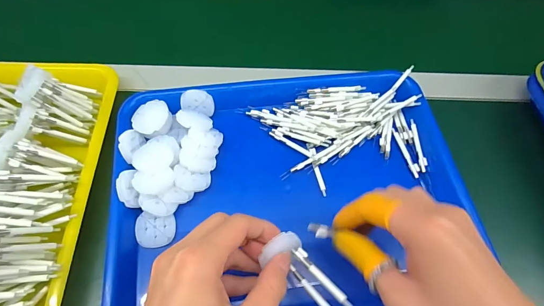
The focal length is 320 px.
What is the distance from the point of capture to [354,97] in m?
0.365

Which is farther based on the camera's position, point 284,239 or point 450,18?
point 450,18

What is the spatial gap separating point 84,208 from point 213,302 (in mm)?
167

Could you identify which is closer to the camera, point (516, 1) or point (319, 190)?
point (319, 190)

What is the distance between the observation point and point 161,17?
29.87 inches

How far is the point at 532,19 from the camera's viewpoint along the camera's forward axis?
1.573 m

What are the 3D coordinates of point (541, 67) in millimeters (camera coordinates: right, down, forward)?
(298, -94, 372)

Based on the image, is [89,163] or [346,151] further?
[346,151]

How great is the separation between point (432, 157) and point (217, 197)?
226 millimetres

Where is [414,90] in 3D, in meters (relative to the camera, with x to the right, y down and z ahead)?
(0.160, -0.071, 0.374)

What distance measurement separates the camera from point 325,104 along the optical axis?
0.359 meters

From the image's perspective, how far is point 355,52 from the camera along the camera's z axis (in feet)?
2.827

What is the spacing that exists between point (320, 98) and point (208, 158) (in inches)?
5.58

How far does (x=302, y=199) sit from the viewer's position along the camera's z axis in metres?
0.325

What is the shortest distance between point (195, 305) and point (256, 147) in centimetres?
19.1

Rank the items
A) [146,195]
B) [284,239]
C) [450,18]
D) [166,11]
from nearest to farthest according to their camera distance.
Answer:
[284,239]
[146,195]
[166,11]
[450,18]

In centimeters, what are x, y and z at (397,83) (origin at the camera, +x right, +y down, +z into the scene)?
(14.2, -7.9, 37.6)

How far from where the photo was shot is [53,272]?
0.248 m

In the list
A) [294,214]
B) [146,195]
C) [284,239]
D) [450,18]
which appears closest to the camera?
[284,239]

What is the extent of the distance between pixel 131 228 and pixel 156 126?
0.328 ft

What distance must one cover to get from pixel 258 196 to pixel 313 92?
132 mm

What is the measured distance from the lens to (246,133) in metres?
0.349

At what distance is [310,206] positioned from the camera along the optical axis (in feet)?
1.058
